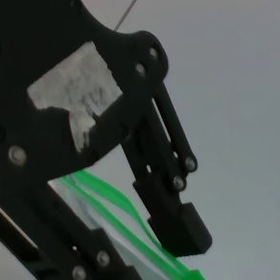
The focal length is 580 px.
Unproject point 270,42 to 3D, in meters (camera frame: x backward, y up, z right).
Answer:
(-0.491, 0.081, 0.109)

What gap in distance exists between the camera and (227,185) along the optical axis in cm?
50.1

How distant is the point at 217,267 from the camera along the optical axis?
1.632ft

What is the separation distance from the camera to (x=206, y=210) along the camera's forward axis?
0.51 meters

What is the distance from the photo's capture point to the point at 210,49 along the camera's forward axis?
20.86 inches

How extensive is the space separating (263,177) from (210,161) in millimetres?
55

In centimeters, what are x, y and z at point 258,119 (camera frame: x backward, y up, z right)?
(-48.9, 1.7, 10.0)

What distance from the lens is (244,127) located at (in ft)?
1.63

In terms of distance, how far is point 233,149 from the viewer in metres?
0.50

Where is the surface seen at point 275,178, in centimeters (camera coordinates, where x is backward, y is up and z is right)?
(-47.2, -3.2, 11.1)

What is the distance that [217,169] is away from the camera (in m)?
0.51

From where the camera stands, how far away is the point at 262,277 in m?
0.47

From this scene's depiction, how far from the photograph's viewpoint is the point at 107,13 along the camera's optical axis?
1.997ft

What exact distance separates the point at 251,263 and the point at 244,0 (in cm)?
22.6

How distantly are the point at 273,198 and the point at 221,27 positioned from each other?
0.16 metres
